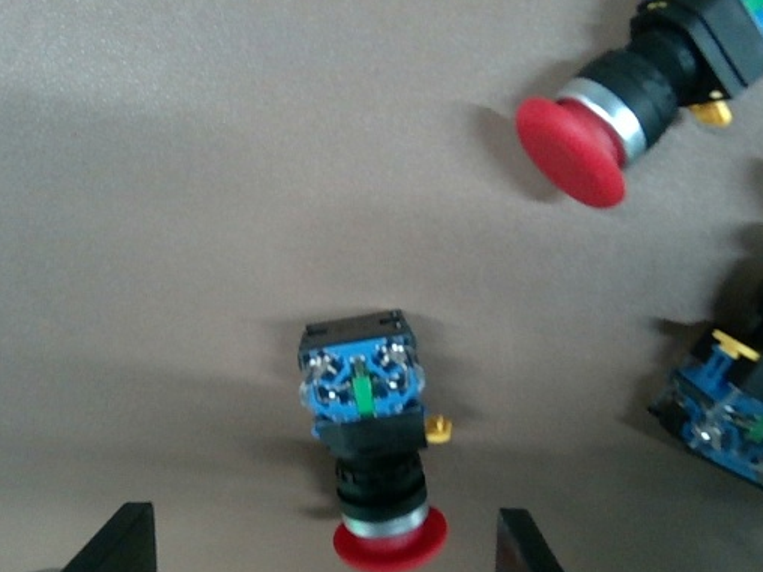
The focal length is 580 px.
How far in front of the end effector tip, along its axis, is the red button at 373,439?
Approximately 0.013 metres.

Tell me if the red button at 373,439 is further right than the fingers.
Yes

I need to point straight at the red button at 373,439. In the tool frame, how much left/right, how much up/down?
Right by 0.013 metres; up by 0.026 metres.

